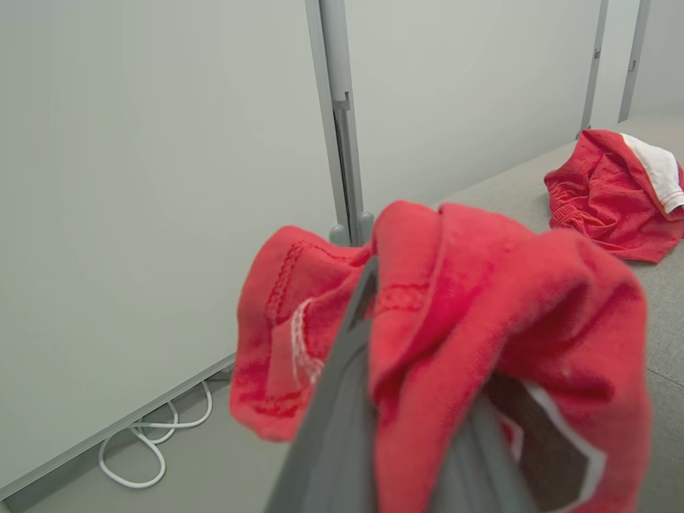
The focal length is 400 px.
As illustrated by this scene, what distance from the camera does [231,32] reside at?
0.60 m

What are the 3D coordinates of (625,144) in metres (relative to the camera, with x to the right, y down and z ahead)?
(0.340, -0.135, 0.427)

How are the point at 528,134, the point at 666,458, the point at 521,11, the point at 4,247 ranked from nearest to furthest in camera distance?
the point at 666,458
the point at 4,247
the point at 521,11
the point at 528,134

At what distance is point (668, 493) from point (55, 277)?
29.27 inches

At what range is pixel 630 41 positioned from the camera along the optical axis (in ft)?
3.57

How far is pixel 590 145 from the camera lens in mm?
467

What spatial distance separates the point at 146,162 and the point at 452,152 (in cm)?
68.8

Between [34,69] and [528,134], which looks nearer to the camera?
[34,69]

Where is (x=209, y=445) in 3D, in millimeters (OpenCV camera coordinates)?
(-225, 327, 742)

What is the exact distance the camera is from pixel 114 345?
0.67 metres

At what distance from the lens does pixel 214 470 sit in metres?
0.70

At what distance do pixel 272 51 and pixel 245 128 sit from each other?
5.08 inches

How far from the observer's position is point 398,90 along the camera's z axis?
0.81m

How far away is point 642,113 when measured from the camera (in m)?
1.12

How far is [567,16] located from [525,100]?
28.9cm

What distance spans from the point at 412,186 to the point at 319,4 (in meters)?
0.44

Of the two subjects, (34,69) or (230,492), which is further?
(230,492)

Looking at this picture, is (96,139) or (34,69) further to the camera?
(96,139)

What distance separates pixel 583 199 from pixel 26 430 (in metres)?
0.84

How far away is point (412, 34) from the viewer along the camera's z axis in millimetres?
779

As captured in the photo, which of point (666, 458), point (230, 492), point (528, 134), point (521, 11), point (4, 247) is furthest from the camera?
point (528, 134)

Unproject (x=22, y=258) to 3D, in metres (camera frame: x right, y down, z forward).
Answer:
(-0.403, 0.002, 0.562)

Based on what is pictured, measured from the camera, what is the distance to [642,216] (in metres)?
0.40
